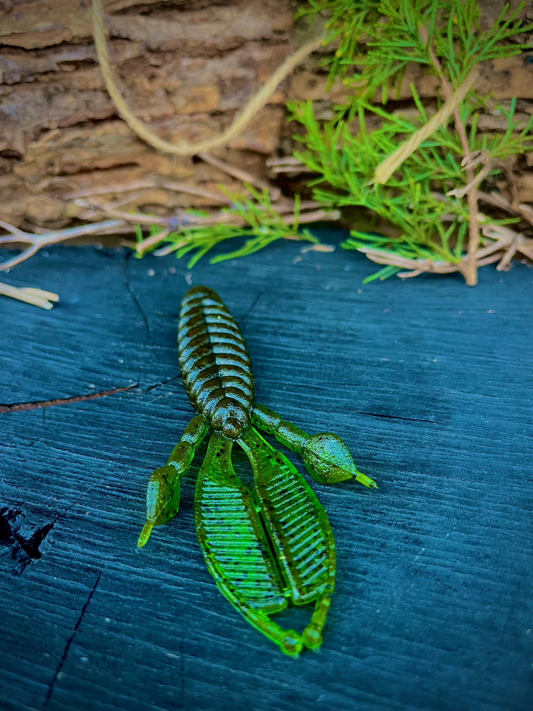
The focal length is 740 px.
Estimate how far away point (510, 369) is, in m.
0.206
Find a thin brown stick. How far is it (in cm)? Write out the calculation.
Location: (470, 171)
Opposite edges: (425, 28), (476, 282)
Size in pixels = √((476 − 425)² + (282 − 28)²) = 259 px
Actual size ≈ 7.7 cm
Distance = focal length × actual size / size in pixels = 740 × 7.7 / 259 = 22.0 cm
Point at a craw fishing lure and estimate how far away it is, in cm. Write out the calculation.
Location: (280, 500)
Opposite edges: (192, 289), (300, 651)
Size in pixels = √((300 − 192)² + (651 − 289)²) = 378 px
Actual size ≈ 8.7 cm
Distance = focal length × actual size / size in pixels = 740 × 8.7 / 378 = 17.0 cm
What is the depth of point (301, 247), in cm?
26.1
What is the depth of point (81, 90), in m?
0.238
